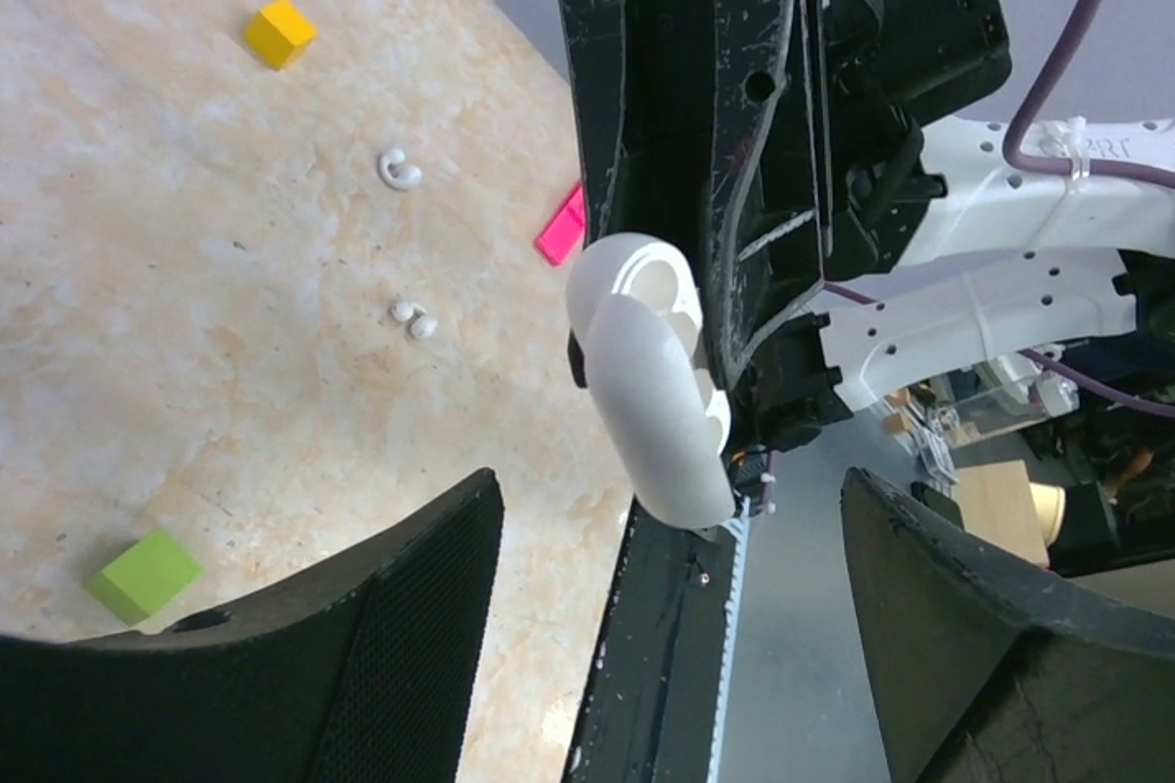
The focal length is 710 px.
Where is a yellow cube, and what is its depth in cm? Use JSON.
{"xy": [285, 41], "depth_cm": 41.5}
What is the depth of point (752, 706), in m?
0.556
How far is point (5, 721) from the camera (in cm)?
4.1
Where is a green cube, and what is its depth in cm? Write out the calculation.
Position in the image: (155, 568)
Endpoints: (123, 553), (164, 606)
Size in pixels = √((164 - 123)² + (606 - 553)²) = 67 px
True size ≈ 2.6 cm
Depth = focal length × true size / size in pixels = 710 × 2.6 / 67 = 27.6 cm
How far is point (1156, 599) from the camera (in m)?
4.007
